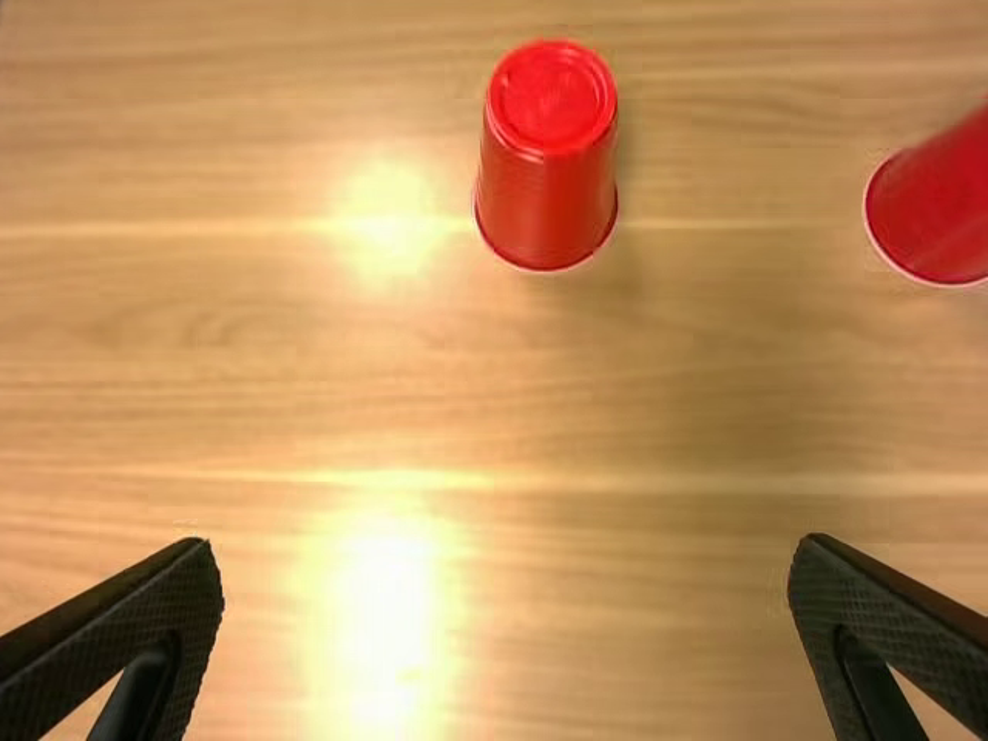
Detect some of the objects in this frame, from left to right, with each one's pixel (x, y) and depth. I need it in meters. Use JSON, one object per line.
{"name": "red plastic cup", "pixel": [545, 196], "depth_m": 0.311}
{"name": "red plastic cup", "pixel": [927, 206], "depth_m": 0.339}

